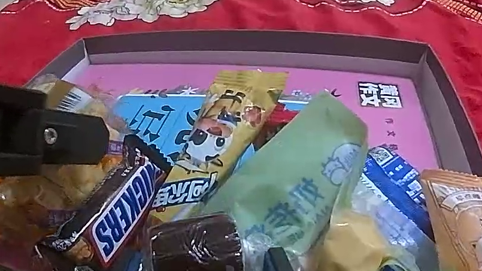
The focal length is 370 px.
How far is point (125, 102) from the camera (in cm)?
27.2
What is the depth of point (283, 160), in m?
0.140
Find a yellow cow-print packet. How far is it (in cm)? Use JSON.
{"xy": [215, 128], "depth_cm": 15.7}
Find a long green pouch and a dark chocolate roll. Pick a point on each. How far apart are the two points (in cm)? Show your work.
Long green pouch: pixel (299, 176), depth ≈ 13.7 cm
Dark chocolate roll: pixel (197, 254), depth ≈ 10.8 cm
Gap in the image plane ≈ 4.4 cm
Depth gap = 13.7 − 10.8 = 2.9 cm
Straight-line distance = √(gap in the image plane² + depth gap²) = √(4.4² + 2.9²) = 5.3 cm
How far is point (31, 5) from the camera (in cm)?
49.7
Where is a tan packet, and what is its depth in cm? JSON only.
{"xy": [470, 254], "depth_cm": 9.8}
